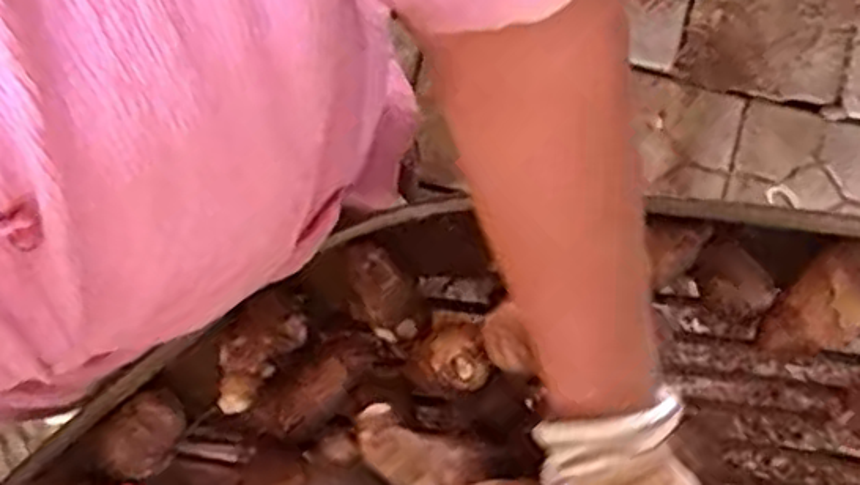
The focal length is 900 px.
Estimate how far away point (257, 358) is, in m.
0.51
